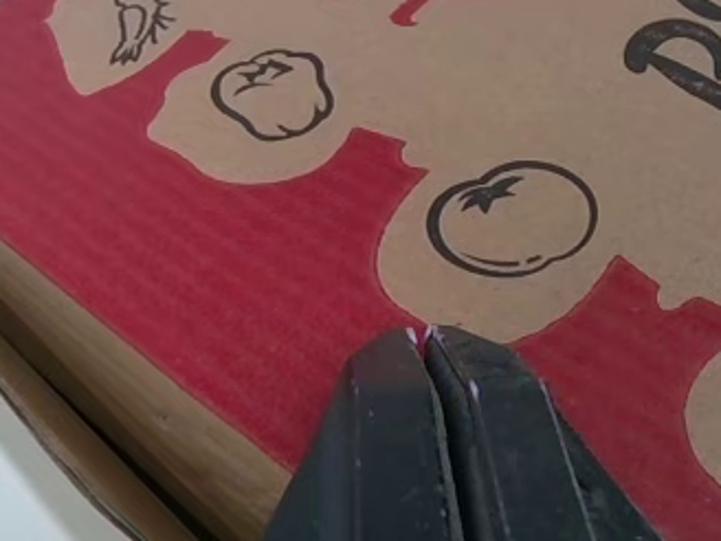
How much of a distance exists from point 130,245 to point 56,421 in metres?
0.033

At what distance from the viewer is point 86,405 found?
0.136 m

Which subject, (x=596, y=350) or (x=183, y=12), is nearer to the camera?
(x=596, y=350)

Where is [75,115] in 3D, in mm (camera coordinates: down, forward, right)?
(-26, 146, -48)

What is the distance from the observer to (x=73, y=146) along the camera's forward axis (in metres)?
0.141

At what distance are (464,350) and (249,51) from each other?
0.275 feet

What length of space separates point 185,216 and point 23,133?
0.038 metres

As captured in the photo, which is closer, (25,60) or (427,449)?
(427,449)

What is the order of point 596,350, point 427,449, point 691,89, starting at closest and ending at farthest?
1. point 427,449
2. point 596,350
3. point 691,89

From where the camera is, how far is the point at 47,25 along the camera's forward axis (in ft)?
0.538

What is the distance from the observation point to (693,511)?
9.0 cm

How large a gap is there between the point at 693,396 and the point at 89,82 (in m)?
0.111

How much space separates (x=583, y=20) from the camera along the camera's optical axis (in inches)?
5.86

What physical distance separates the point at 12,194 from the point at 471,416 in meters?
0.091

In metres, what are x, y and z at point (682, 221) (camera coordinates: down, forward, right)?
(-0.007, 0.116, 0.042)

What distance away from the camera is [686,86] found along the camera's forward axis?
134mm

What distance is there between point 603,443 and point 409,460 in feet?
0.117

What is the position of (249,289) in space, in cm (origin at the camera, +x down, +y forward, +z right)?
(0.3, 11.8, -1.5)

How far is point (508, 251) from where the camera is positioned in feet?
0.382

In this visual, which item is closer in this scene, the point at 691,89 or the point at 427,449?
the point at 427,449

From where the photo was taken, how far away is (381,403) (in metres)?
0.076

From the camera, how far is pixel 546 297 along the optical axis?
4.35 inches

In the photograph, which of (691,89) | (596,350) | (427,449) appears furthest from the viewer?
(691,89)
